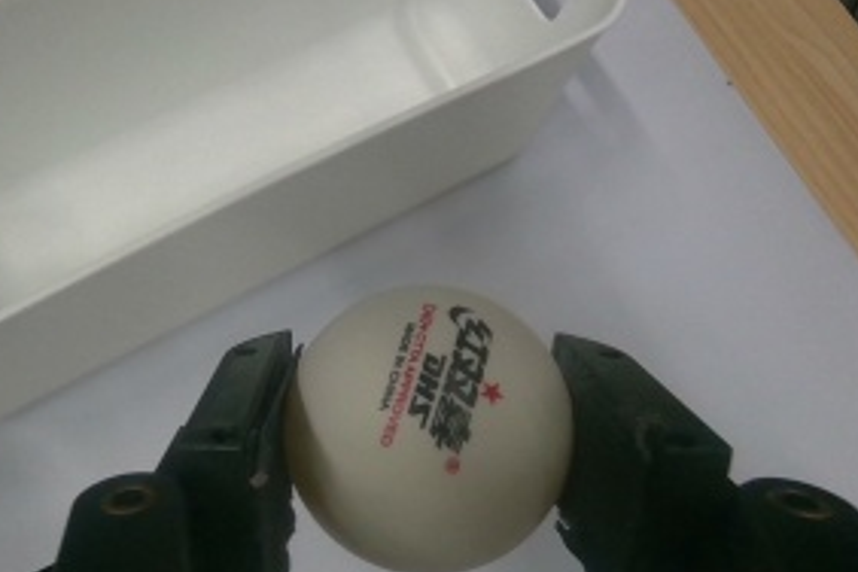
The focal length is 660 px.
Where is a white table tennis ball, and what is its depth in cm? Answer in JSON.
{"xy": [430, 400], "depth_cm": 8.4}
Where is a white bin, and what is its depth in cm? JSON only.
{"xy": [44, 168], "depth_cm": 27.8}
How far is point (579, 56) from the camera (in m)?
0.214
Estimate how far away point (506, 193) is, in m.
0.293
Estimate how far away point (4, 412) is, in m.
0.253
